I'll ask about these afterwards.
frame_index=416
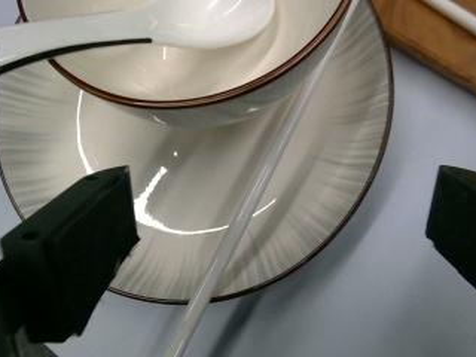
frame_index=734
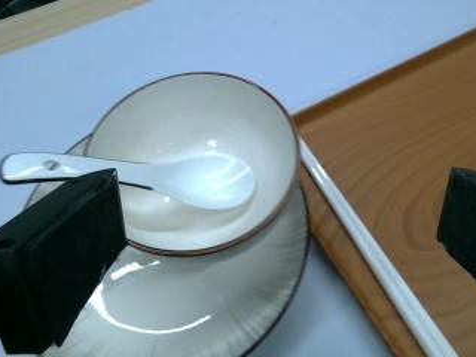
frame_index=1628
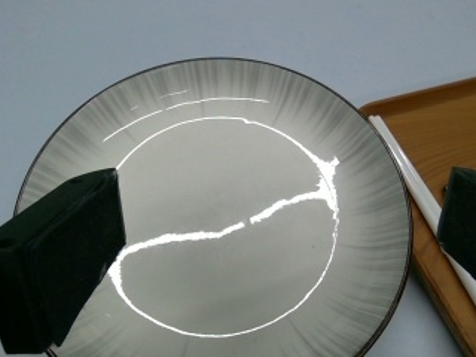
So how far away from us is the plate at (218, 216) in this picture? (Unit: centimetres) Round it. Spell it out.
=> Seventeen centimetres
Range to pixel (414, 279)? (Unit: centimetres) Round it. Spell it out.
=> Sixteen centimetres
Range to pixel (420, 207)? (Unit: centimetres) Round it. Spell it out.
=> Seventeen centimetres
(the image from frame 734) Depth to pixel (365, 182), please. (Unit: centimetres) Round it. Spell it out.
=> Twenty-three centimetres
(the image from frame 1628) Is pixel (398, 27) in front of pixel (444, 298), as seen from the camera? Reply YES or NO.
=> NO
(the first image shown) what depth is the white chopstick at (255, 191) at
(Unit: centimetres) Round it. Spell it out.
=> Sixteen centimetres
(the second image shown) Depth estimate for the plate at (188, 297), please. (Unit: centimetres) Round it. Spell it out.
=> Twenty centimetres
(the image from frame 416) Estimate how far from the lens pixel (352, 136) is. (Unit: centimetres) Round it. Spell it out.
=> Fourteen centimetres
